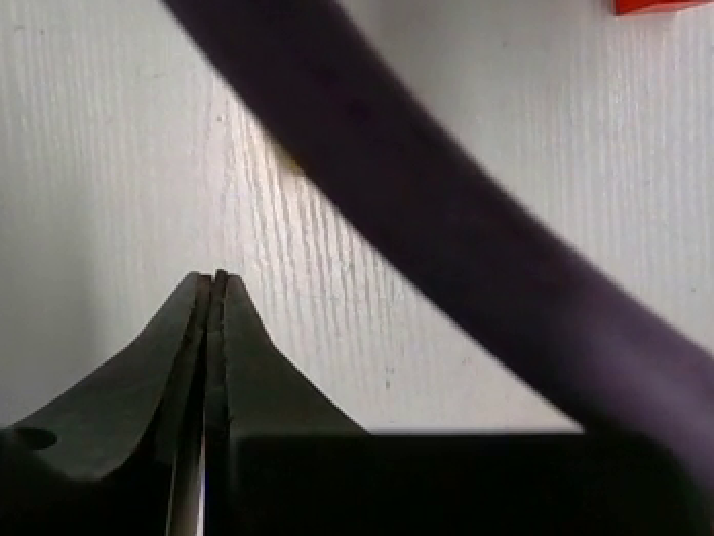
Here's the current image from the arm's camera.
In this image, the depth of pixel x=208, y=192 is roughly 26.6 centimetres.
distance from pixel x=74, y=179 to pixel x=208, y=192 is roughly 4.4 centimetres
The depth at pixel x=74, y=179 is 25.5 centimetres.
